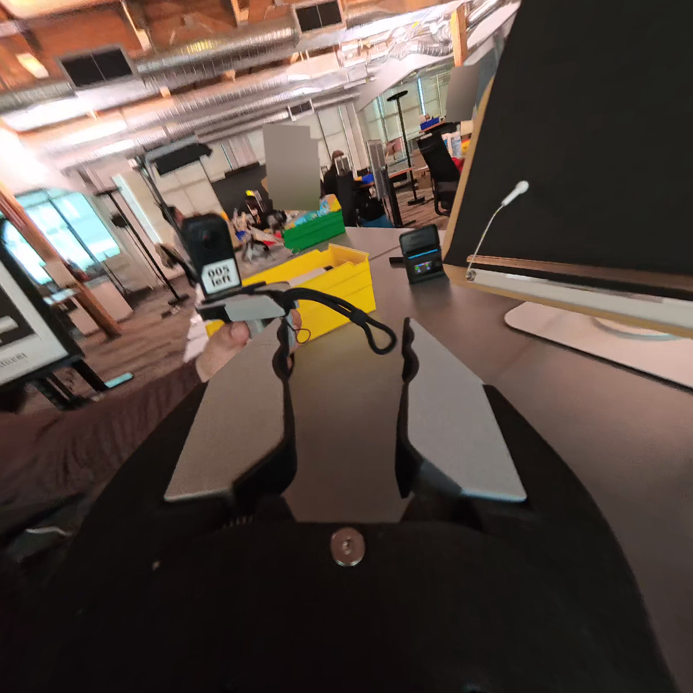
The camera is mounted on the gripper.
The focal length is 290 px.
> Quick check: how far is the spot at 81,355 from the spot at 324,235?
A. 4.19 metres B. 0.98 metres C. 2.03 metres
B. 0.98 metres
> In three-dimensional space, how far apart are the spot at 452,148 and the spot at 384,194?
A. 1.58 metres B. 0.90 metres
A. 1.58 metres
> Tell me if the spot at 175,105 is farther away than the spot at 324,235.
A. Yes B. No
A. Yes
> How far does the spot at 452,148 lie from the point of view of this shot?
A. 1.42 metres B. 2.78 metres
B. 2.78 metres
